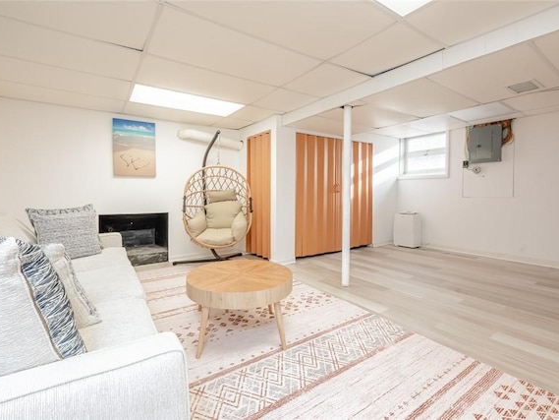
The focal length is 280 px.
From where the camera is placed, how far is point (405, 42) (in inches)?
85.3

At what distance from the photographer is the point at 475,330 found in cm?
220

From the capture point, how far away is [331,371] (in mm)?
1663

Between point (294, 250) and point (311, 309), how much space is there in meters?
1.84

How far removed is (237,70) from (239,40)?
19.1 inches

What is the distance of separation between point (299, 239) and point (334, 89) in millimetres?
2287

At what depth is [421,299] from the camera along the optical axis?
281cm

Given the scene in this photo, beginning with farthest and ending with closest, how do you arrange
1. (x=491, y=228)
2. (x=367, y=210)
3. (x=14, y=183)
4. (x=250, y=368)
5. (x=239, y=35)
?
(x=367, y=210)
(x=491, y=228)
(x=14, y=183)
(x=239, y=35)
(x=250, y=368)

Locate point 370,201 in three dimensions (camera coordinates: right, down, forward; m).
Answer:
(1.80, -0.18, 5.56)

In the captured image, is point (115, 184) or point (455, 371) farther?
point (115, 184)

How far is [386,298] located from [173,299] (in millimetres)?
2131

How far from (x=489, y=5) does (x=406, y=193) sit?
4355 mm

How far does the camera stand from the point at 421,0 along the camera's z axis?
1.71 meters

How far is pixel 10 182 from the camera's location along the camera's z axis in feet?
10.5

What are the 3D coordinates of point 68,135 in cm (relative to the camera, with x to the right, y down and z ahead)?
(-275, -97, 350)

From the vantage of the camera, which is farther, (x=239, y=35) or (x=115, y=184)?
(x=115, y=184)

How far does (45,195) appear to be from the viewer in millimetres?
3397

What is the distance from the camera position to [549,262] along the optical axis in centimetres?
405

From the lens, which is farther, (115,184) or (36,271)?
(115,184)

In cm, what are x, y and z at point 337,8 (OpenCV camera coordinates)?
(36, -126, 175)

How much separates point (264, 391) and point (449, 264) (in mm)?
3759

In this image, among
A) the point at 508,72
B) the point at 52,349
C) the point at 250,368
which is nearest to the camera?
the point at 52,349

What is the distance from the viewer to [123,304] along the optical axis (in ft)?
4.96
